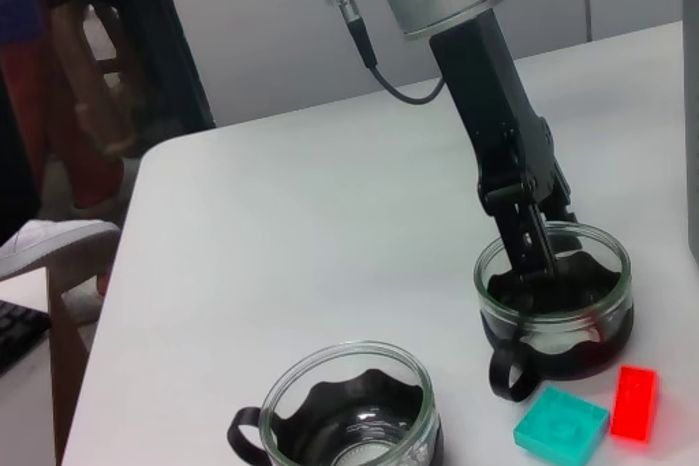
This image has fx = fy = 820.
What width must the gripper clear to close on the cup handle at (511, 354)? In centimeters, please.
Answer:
2.3 cm
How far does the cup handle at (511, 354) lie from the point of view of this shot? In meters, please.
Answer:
0.379 m
